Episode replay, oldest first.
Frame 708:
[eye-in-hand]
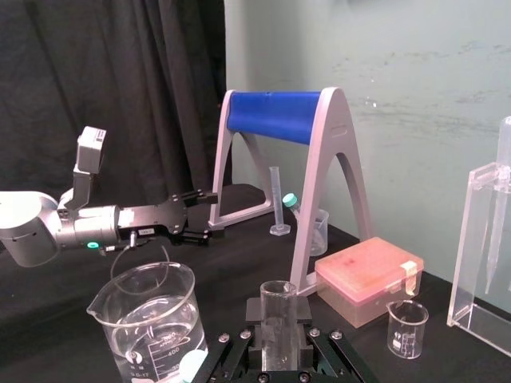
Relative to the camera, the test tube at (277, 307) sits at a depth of 0.15 m.
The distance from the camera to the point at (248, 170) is 1.51 m.
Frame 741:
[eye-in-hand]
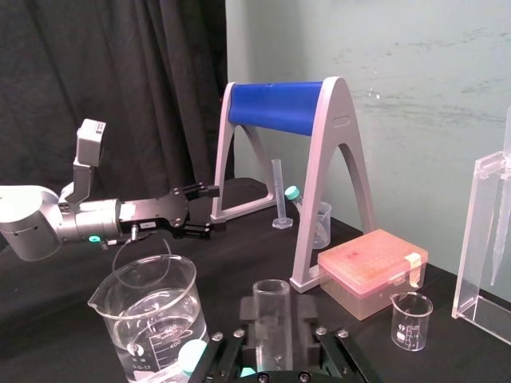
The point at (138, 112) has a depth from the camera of 1.14 m.
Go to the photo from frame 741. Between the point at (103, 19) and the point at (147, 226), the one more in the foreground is the point at (147, 226).
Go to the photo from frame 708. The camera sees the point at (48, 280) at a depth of 0.55 m.
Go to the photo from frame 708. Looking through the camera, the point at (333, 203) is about 1.02 m away.
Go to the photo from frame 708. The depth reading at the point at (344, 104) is 0.39 m.
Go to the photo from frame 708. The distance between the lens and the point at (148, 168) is 1.22 m.
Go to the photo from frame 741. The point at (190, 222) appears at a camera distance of 0.44 m.
